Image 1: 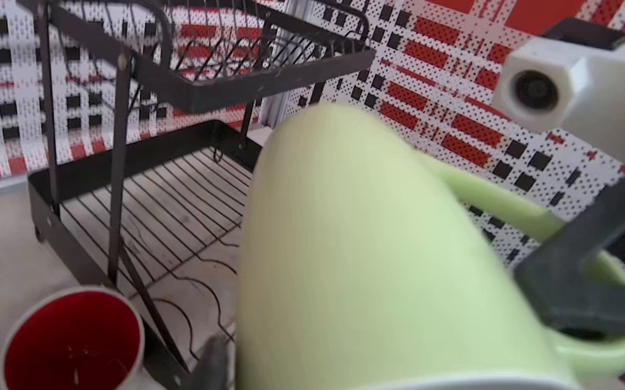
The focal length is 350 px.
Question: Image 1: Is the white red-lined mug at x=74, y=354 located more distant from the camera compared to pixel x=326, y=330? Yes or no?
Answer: yes

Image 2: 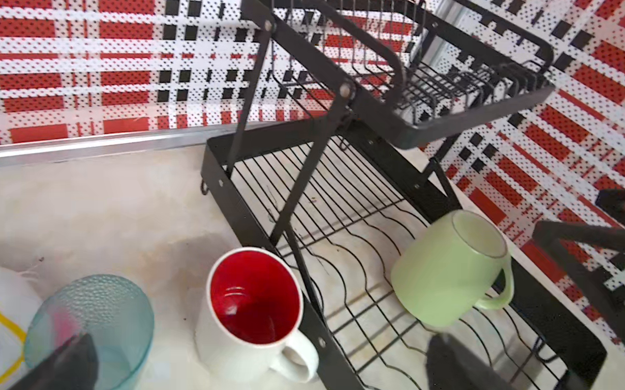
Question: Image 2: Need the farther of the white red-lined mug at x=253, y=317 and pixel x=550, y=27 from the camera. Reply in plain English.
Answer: Pixel x=550, y=27 is farther.

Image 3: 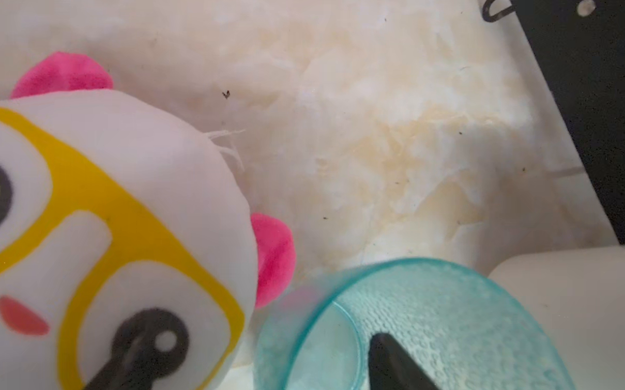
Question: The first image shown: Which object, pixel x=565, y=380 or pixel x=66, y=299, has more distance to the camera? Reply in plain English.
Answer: Looks like pixel x=66, y=299.

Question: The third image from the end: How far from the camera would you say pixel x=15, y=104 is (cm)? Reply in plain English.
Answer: Pixel x=15, y=104 sits about 38.8 centimetres away.

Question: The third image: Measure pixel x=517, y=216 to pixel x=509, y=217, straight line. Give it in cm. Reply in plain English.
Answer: Around 0.6 centimetres, point to point.

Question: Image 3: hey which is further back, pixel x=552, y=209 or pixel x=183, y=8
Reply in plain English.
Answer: Pixel x=552, y=209 is further.

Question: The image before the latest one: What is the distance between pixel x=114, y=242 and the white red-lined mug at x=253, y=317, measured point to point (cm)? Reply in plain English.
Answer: Roughly 17.0 centimetres.

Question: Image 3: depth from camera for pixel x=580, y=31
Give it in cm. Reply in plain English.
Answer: It's 20.5 centimetres away.

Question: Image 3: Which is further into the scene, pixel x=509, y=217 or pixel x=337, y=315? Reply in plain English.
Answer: Pixel x=509, y=217 is farther.

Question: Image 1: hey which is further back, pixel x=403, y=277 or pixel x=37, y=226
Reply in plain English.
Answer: Pixel x=37, y=226 is more distant.

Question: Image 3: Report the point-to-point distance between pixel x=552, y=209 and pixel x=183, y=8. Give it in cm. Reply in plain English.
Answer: Looks like 25.1 centimetres.

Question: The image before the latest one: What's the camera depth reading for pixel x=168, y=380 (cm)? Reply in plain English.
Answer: 30.8 centimetres from the camera.

